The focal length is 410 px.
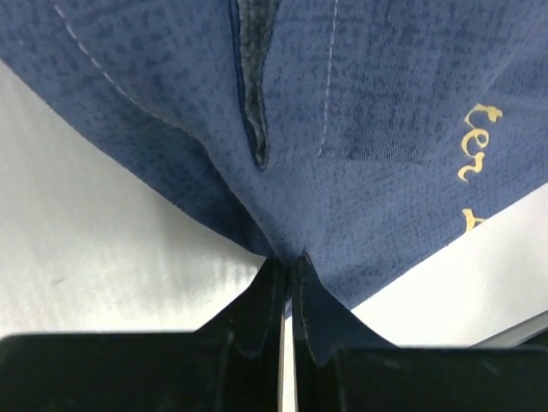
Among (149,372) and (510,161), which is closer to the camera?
(149,372)

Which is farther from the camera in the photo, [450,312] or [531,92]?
[450,312]

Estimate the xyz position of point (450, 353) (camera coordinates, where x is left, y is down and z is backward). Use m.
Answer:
(-0.014, 0.012, -0.032)

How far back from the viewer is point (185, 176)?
11.4 centimetres

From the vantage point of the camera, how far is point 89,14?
86 mm

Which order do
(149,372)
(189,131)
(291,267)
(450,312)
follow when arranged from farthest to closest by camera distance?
(450,312) > (291,267) > (189,131) > (149,372)

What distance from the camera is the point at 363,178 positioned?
14.2 cm

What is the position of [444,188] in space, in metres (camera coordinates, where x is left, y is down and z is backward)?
(-0.070, -0.007, -0.165)

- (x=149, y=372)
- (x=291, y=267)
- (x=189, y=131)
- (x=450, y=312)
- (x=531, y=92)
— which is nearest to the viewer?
(x=149, y=372)

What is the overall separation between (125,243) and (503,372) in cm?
10.7

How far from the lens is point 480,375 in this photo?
3.1 centimetres

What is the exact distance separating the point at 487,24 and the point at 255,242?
10.3 cm

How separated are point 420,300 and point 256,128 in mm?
157

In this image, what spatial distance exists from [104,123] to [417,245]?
12.8cm

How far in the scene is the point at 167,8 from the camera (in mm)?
89

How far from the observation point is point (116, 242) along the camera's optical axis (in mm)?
117

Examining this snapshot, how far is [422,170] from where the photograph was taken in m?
0.15

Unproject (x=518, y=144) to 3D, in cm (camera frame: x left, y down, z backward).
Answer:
(-10.4, -2.6, -16.9)

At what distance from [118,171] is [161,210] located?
18 millimetres

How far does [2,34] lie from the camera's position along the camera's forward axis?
0.08 meters

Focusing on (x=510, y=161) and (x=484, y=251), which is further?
(x=484, y=251)

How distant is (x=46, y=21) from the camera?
0.277 ft

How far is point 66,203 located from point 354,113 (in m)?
0.09
